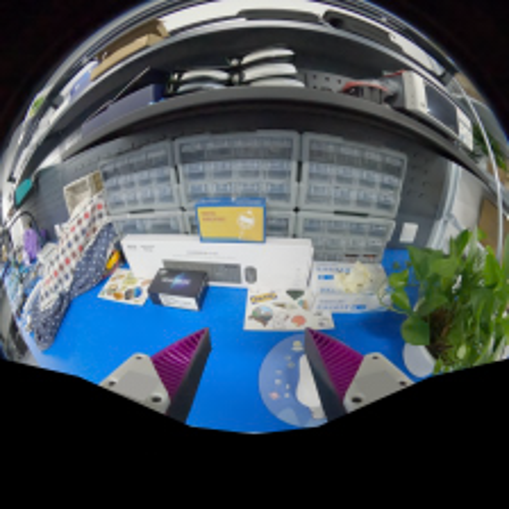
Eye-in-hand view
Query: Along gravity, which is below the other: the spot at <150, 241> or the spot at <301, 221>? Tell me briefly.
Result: The spot at <150, 241> is lower.
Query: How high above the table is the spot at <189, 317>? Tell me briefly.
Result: Its height is 0.0 cm.
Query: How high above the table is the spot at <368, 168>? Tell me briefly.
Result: It's 32.0 cm up.
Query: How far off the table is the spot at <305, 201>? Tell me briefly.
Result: Its height is 22.0 cm.
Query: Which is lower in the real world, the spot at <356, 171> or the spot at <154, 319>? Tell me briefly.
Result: It's the spot at <154, 319>.
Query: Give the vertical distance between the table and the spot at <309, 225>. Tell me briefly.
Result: It's 15.8 cm up.
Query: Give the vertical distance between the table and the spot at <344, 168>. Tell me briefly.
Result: Its height is 31.0 cm.
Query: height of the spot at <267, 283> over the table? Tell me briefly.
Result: Its height is 2.4 cm.
